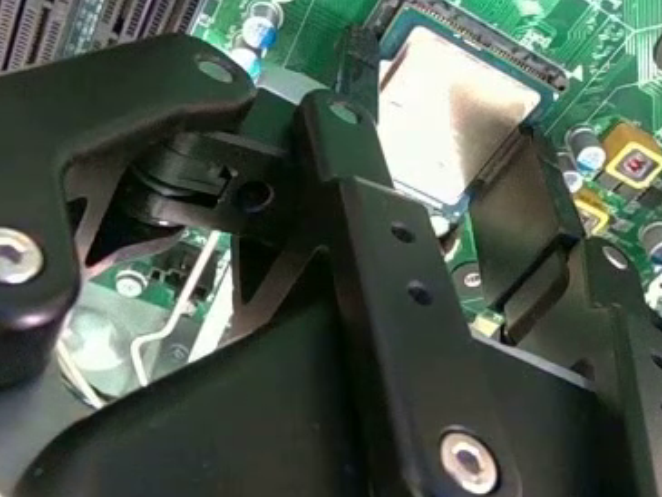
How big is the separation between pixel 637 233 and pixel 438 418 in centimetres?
12.6

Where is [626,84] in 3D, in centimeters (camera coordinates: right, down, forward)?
(6.2, -3.5, 14.6)

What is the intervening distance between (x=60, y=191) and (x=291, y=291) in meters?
0.034

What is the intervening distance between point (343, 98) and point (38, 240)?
0.201ft

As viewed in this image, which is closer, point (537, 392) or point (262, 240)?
point (537, 392)

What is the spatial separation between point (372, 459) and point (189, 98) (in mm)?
56

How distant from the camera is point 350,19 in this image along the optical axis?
0.140m

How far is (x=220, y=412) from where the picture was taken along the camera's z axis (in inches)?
2.63

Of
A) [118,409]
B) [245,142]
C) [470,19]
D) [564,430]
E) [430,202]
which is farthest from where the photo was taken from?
[430,202]

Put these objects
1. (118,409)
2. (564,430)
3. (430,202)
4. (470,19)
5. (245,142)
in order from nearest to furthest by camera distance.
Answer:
(118,409) < (564,430) < (245,142) < (470,19) < (430,202)

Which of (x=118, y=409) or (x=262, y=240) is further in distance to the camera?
(x=262, y=240)

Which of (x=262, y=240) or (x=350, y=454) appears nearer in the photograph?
(x=350, y=454)

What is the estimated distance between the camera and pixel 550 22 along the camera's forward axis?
0.453ft

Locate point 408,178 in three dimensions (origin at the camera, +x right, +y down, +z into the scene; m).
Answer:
(0.018, -0.016, 0.161)

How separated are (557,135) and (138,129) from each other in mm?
98

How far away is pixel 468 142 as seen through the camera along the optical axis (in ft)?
0.510

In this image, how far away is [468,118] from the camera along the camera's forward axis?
0.151 meters

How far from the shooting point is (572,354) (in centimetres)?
10.6

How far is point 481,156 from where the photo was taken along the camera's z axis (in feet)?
0.518

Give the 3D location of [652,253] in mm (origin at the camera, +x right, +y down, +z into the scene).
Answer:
(77, 1, 167)

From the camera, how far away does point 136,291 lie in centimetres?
18.9

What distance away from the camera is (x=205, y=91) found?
10.3cm
